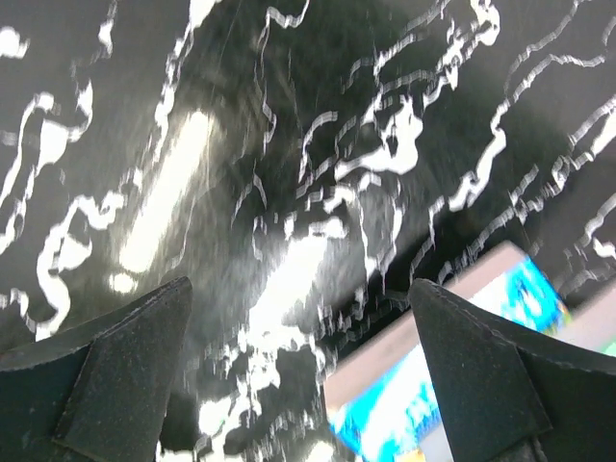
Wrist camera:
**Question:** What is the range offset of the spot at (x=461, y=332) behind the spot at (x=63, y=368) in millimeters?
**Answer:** 36mm.

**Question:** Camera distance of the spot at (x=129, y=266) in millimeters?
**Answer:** Maybe 220mm.

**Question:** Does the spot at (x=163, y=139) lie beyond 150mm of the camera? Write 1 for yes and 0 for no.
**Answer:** 1

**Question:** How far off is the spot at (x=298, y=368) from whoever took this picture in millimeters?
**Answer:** It's roughly 250mm from the lens.

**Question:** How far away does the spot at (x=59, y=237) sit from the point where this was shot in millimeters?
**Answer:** I'd say 211mm.

